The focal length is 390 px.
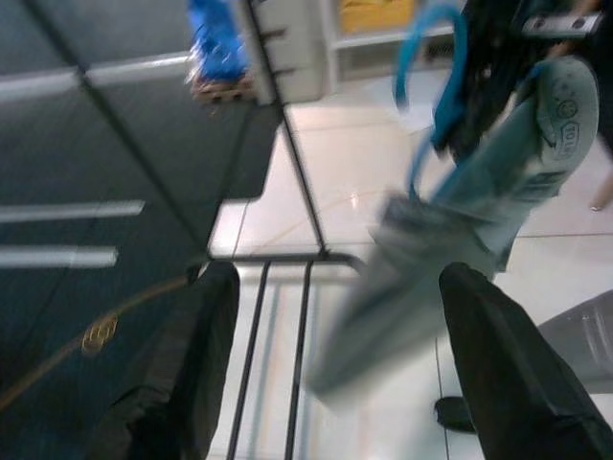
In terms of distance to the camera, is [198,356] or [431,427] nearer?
[198,356]

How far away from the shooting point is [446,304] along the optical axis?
101 mm

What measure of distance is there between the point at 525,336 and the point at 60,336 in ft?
3.996

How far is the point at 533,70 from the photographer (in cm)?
25.5

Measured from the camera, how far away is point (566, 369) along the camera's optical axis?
0.069 m

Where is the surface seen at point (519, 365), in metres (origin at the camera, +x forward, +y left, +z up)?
(0.068, -0.038, -0.024)

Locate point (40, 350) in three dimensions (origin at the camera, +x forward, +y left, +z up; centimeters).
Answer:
(102.1, 70.0, -32.1)

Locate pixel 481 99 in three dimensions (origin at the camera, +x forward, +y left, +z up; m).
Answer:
(0.282, -0.127, 0.094)

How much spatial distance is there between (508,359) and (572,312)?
44.1 centimetres

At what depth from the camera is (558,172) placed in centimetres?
27.1

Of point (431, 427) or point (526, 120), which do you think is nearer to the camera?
point (526, 120)

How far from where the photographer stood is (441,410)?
798mm

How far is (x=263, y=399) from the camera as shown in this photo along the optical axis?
864 millimetres

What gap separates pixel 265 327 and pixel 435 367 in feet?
1.316

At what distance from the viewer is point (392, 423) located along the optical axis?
81.9 cm

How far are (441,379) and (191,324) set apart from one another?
0.895m

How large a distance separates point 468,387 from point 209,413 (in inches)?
2.16

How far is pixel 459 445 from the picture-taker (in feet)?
2.549

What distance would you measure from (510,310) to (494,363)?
0.012 m

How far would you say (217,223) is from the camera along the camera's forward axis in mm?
1159

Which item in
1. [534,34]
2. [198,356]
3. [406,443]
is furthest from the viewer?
[406,443]

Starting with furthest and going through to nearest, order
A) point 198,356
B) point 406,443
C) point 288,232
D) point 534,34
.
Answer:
point 288,232 → point 406,443 → point 534,34 → point 198,356
